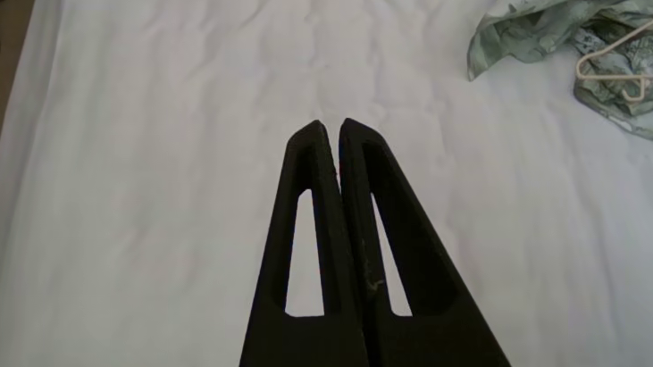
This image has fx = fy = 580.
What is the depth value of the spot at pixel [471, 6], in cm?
68.5 cm, roughly.

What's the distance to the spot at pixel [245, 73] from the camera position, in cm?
65.0 cm or so.

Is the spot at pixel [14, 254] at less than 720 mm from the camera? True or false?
true

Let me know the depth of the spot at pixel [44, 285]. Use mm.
547 mm from the camera.

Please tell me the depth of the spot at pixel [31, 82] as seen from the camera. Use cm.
The depth is 65.9 cm.

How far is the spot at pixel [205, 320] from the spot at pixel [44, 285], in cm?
Straight line: 17.0 cm.

